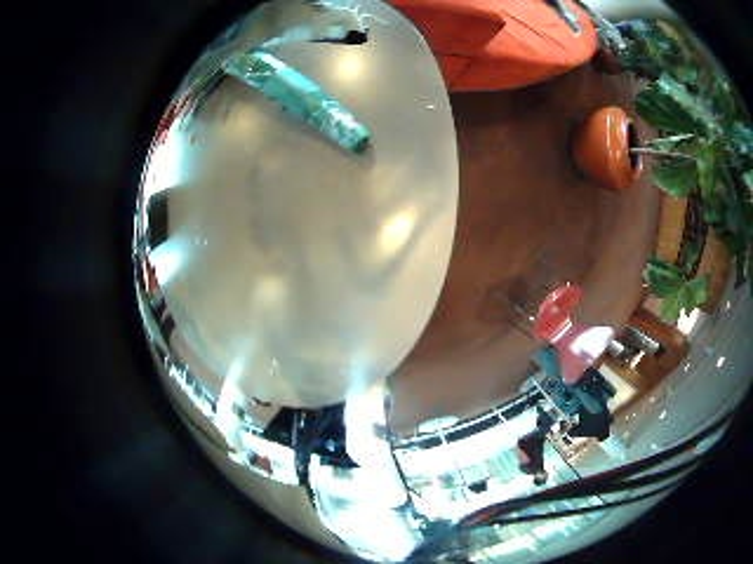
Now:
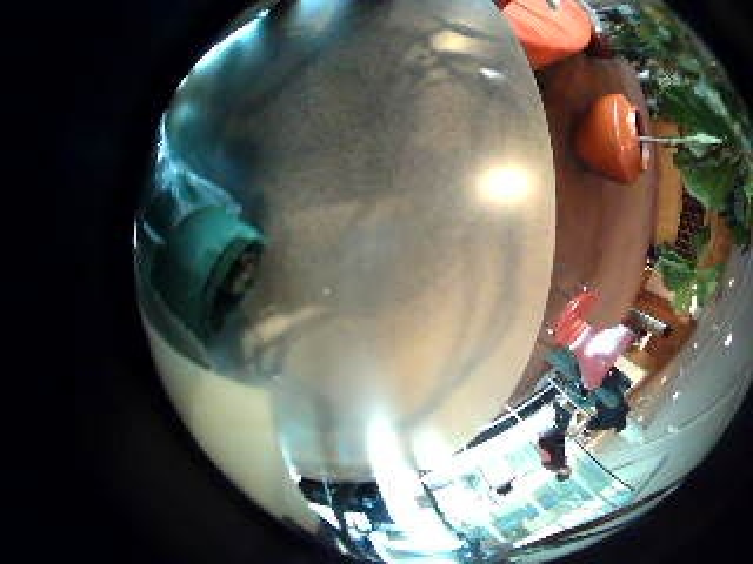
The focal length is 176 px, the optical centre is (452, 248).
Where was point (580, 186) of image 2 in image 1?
[575, 194]
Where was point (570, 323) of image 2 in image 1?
[551, 314]
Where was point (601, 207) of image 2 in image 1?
[595, 216]
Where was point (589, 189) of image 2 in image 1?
[584, 196]
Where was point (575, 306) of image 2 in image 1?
[555, 298]
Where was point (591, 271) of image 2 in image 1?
[582, 275]
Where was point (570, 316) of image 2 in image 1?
[550, 307]
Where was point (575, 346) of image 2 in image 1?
[556, 340]
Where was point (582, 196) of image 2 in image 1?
[576, 202]
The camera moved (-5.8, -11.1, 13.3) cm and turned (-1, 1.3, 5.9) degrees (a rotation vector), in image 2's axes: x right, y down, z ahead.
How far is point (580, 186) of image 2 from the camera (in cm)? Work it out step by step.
Same point in image 1: (575, 194)
Lens distortion: too large to triangulate
Estimated depth ≈ 117.3 cm
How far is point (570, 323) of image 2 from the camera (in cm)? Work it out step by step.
Same point in image 1: (551, 314)
Lens distortion: too large to triangulate
Estimated depth ≈ 92.3 cm
